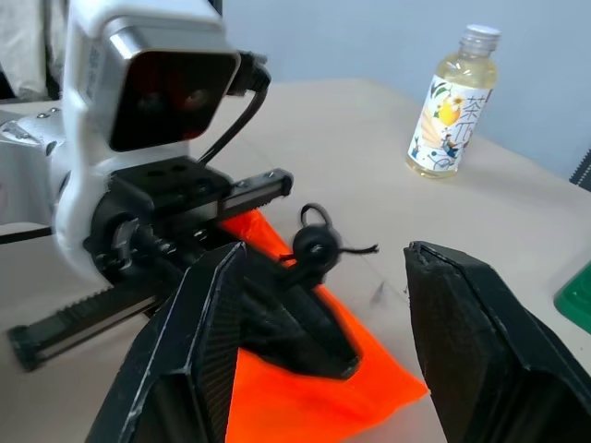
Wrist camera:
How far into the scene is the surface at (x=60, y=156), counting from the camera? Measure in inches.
It's 5.9 in away.

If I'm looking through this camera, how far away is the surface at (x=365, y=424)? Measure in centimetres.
Roughly 18.5 cm.

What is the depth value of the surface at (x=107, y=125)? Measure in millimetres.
Approximately 119 mm.

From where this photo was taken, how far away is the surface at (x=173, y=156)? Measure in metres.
0.157 m, roughly.

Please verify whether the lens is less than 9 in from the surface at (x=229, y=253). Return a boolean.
True

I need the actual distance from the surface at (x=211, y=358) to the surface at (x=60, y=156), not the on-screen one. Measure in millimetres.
I'd say 130 mm.

